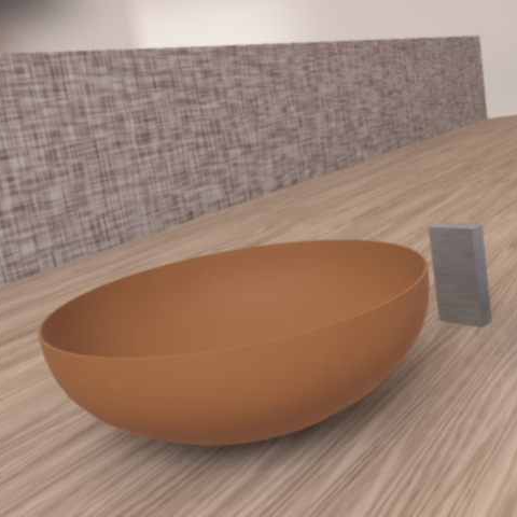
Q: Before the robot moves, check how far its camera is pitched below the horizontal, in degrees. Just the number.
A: 12
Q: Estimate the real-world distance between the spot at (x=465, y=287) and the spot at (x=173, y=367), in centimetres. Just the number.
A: 19.7
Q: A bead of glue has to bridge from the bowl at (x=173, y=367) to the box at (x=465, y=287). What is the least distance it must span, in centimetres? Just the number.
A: 4.7
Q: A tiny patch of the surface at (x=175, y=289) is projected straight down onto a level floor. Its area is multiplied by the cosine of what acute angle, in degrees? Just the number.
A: 78
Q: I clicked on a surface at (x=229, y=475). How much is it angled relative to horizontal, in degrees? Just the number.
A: 0
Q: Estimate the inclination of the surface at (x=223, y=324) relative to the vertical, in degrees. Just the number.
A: 48
